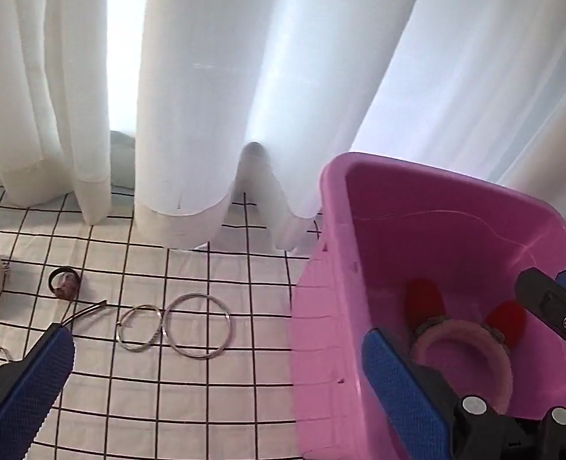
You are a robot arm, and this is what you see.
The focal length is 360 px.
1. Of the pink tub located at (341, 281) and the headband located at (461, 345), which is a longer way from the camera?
the headband
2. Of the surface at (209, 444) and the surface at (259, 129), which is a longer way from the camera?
the surface at (259, 129)
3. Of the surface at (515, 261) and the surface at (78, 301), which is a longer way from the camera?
the surface at (515, 261)
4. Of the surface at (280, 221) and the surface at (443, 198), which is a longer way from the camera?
the surface at (280, 221)
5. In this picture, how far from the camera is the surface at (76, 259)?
35.5 cm
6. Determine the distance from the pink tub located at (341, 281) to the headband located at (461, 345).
32.3 cm
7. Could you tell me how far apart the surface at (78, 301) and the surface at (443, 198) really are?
39.0 cm
